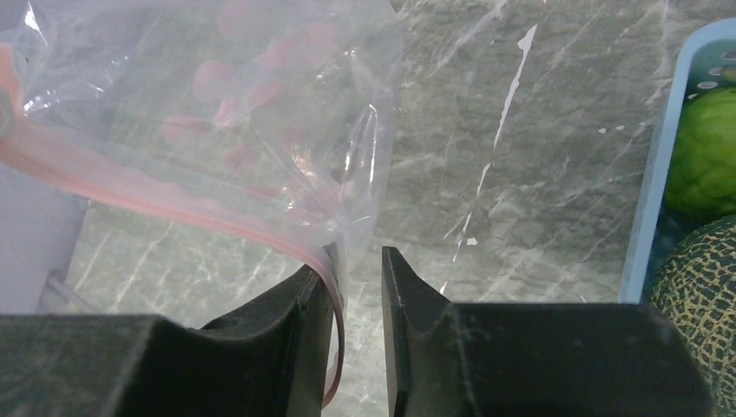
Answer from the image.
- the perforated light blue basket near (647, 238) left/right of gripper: Right
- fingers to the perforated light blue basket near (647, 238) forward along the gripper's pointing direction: 0.022 meters
